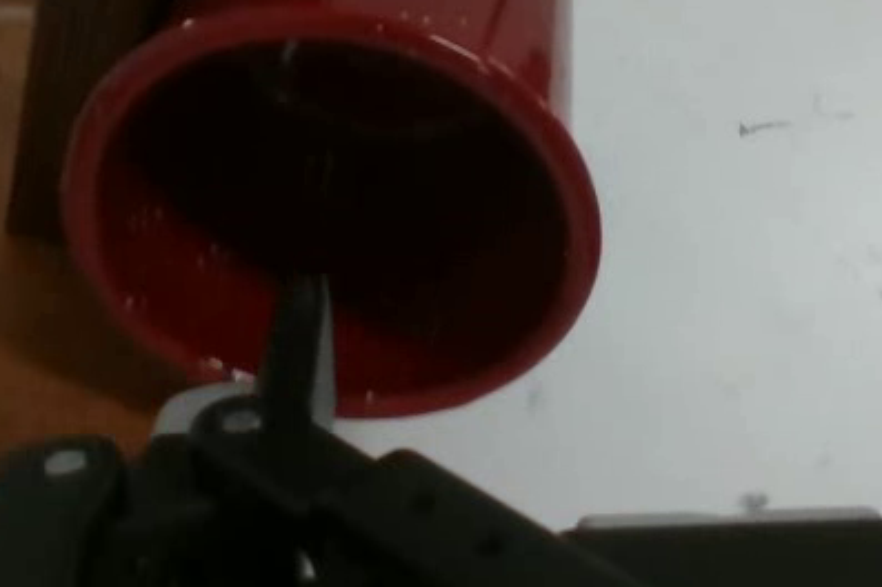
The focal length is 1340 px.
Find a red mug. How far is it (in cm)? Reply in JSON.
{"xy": [343, 105], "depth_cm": 31.9}
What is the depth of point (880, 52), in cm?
50.3
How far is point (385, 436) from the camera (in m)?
0.322
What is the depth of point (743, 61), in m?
0.473
